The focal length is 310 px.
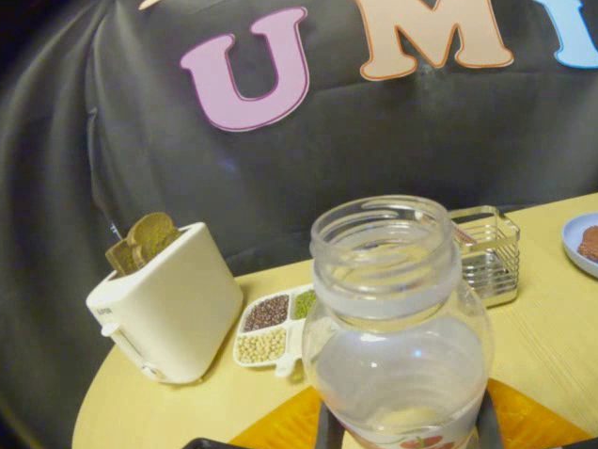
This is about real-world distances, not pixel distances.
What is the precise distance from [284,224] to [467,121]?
43.5 centimetres

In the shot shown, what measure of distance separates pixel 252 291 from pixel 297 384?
0.246 meters

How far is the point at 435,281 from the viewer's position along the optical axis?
6.9 cm

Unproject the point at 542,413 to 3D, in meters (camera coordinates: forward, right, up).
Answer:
(0.064, 0.080, -0.079)

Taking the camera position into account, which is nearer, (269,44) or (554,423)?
(554,423)

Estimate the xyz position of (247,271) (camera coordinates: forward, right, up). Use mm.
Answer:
(714, -124, -120)

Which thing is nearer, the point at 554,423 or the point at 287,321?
the point at 554,423

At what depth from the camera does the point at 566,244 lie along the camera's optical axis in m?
0.258

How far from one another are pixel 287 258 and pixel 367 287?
0.619 metres

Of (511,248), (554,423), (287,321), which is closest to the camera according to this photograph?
(554,423)

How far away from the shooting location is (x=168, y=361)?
300 mm

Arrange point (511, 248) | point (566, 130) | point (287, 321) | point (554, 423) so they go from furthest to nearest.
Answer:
1. point (566, 130)
2. point (287, 321)
3. point (511, 248)
4. point (554, 423)

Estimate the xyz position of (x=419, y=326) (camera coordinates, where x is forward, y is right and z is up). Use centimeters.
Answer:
(7.3, 3.1, -3.1)

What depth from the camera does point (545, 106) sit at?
44.0cm

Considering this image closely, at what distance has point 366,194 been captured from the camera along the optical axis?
593 millimetres

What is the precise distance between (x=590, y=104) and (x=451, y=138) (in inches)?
14.41

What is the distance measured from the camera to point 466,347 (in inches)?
2.83

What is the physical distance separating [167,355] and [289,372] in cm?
14.6

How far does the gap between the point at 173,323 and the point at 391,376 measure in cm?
30.2

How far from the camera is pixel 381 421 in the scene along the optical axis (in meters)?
0.073

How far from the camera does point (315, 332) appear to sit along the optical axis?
9.1 centimetres

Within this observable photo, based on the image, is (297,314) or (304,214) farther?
(304,214)

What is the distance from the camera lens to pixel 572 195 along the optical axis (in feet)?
1.595
